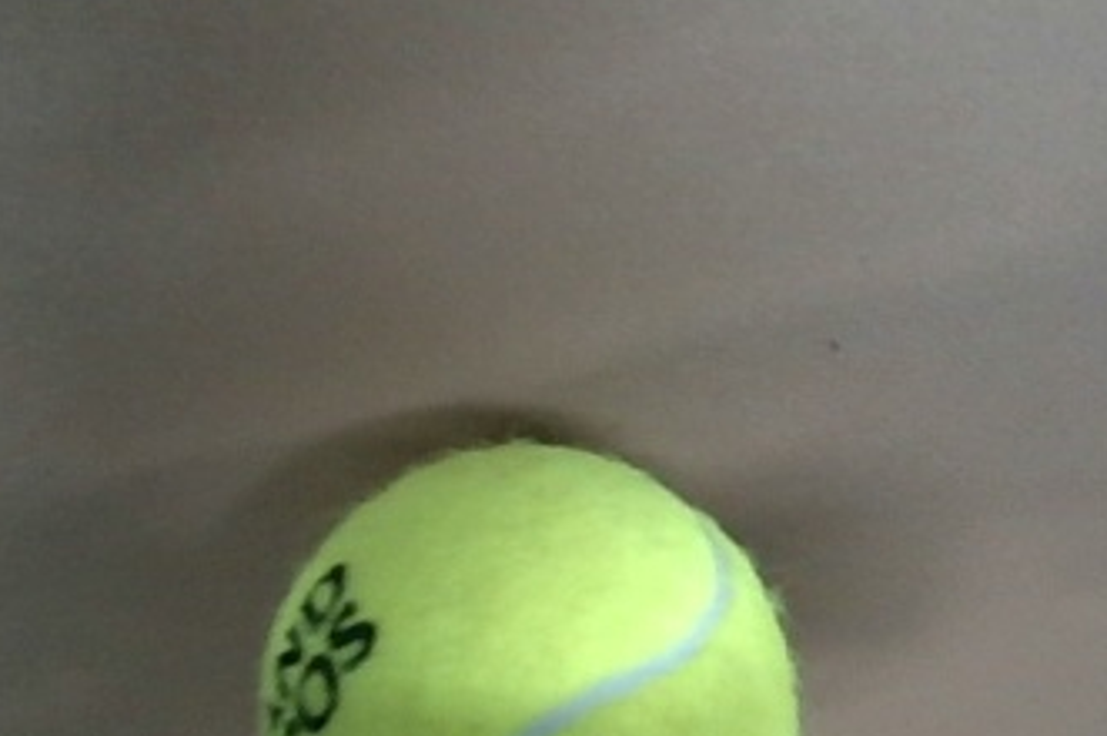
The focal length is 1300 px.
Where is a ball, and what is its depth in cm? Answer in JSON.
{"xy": [533, 674], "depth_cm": 12.9}
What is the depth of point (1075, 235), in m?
0.173
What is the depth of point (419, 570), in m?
0.137
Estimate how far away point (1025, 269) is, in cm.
17.5
